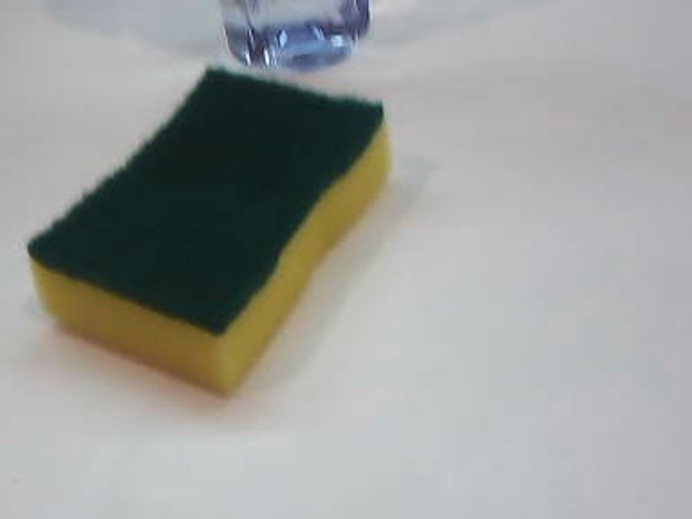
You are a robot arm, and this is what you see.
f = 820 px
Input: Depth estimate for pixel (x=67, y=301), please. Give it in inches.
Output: 9.2
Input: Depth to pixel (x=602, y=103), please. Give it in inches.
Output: 12.1
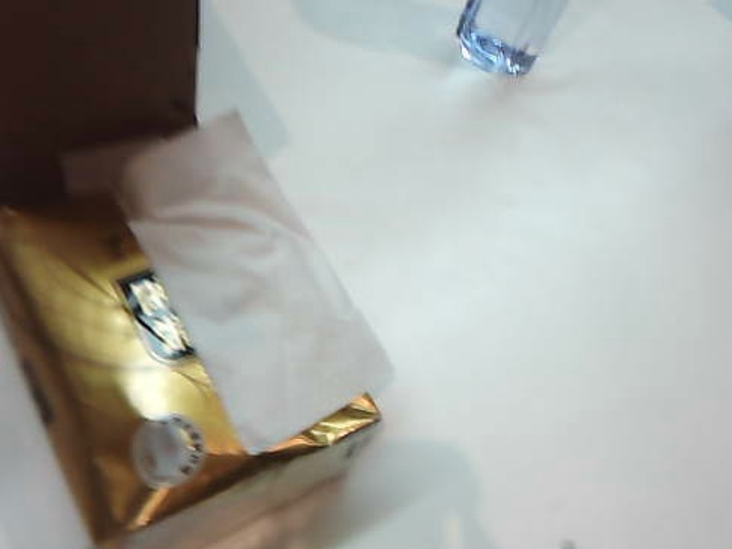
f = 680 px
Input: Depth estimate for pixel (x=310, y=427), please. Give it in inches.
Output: 9.6
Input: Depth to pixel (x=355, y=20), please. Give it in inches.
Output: 18.7
